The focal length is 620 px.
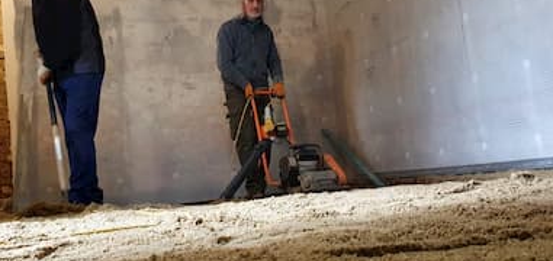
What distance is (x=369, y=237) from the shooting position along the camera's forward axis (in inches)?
55.8

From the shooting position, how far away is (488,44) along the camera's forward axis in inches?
140

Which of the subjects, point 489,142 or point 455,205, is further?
point 489,142

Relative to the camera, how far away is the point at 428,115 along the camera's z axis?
4186 millimetres

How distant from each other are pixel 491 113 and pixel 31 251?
2704 mm

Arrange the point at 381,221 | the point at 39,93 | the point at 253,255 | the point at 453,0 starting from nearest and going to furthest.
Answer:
the point at 253,255
the point at 381,221
the point at 453,0
the point at 39,93

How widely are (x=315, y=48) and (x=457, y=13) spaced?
2.03 m

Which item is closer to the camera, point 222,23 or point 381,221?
point 381,221

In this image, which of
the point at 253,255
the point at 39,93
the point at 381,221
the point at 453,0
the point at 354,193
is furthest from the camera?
the point at 39,93

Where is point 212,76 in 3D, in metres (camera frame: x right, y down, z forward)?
(-0.55, -0.47, 5.34)

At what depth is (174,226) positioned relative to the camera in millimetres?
2086

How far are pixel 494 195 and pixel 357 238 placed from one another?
96 cm

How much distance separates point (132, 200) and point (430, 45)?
8.65 ft

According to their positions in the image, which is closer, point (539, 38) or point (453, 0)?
point (539, 38)

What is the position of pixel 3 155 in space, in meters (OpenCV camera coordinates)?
(-2.55, 0.23, 5.89)

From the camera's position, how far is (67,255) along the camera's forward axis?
162 cm

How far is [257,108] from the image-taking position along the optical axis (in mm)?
4390

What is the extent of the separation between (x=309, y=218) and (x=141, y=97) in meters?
3.46

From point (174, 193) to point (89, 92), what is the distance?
5.67ft

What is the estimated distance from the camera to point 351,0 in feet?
16.9

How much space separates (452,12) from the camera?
386 centimetres

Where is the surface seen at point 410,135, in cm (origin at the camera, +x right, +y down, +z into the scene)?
(96, 4, 444)

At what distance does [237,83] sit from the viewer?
4398mm
